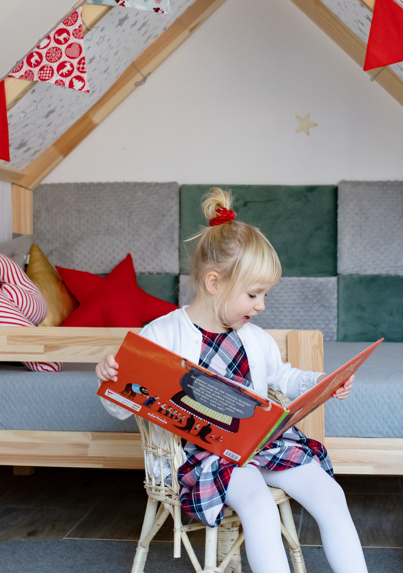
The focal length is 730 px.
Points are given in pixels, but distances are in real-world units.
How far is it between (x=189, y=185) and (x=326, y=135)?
20.4 inches

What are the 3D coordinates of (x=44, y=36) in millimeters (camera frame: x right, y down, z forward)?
(-372, -592, 1719)

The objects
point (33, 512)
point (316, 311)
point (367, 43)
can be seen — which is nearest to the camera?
point (367, 43)

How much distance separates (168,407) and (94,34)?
104 centimetres

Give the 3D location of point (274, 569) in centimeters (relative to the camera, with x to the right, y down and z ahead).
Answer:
(11, 43, 116)

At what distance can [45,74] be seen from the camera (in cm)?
175

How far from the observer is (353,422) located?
1746 mm

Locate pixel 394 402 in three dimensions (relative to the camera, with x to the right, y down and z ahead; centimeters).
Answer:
(45, 27, 173)

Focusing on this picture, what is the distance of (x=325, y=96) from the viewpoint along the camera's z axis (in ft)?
8.33

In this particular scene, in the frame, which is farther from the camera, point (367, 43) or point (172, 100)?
point (172, 100)

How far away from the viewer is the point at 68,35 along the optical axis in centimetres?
174

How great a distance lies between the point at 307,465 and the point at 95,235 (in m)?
1.46

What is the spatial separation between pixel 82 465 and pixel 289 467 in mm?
660

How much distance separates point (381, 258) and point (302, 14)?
92 centimetres

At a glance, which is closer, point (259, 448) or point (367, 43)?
point (259, 448)

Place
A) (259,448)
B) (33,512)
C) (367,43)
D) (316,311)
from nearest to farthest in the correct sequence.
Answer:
(259,448), (367,43), (33,512), (316,311)

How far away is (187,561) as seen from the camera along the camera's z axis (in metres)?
1.69

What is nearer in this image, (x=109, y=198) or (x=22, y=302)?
(x=22, y=302)

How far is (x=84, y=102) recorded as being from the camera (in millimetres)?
2316

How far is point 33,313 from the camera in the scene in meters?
2.06

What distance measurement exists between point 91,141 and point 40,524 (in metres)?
1.32

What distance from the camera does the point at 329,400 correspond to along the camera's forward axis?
175 cm

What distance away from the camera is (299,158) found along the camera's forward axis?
2.56 m
